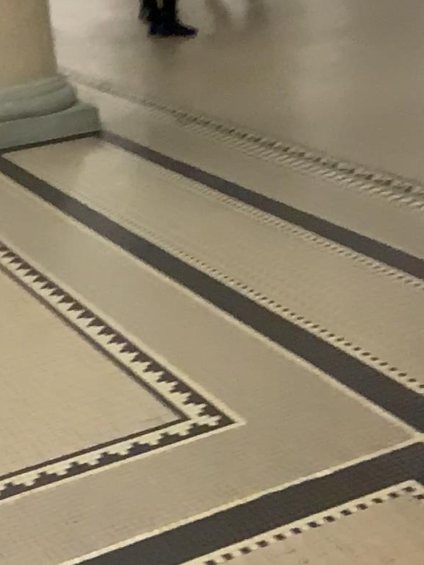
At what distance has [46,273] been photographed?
3892 mm

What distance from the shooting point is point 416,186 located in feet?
14.7

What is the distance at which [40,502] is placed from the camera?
2.55 m

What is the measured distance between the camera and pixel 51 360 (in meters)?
3.25

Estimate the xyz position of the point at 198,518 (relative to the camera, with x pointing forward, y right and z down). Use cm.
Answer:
(243, -3, 50)

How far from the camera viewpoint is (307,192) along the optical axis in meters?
4.52

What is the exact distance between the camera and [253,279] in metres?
3.69

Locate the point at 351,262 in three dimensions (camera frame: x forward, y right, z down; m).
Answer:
(3.77, 0.45, -0.06)

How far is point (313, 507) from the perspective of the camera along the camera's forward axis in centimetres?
244

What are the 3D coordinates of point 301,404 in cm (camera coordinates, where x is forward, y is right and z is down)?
(287, 22, 30)

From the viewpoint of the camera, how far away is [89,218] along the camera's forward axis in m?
4.40

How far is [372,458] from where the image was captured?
2.60 meters
